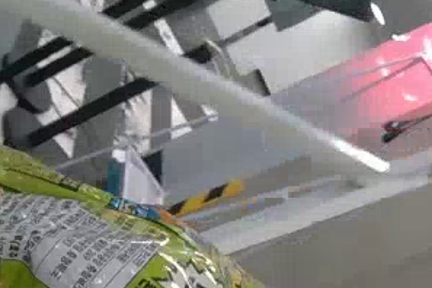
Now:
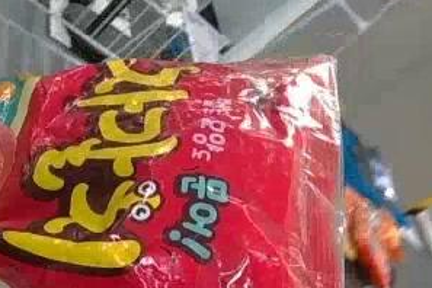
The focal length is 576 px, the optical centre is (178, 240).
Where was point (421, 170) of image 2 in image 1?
out of view
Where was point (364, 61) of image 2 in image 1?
[294, 259]
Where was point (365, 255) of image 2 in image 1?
out of view
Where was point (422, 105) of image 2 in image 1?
out of view
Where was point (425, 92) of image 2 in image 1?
out of view
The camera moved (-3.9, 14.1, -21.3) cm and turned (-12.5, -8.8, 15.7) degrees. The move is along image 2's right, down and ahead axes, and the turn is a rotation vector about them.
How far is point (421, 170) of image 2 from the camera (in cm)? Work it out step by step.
Same point in image 1: out of view, so can't triangulate
Depth ~ 227.0 cm
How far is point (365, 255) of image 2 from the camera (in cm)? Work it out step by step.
Same point in image 1: out of view, so can't triangulate
Depth ~ 141.3 cm
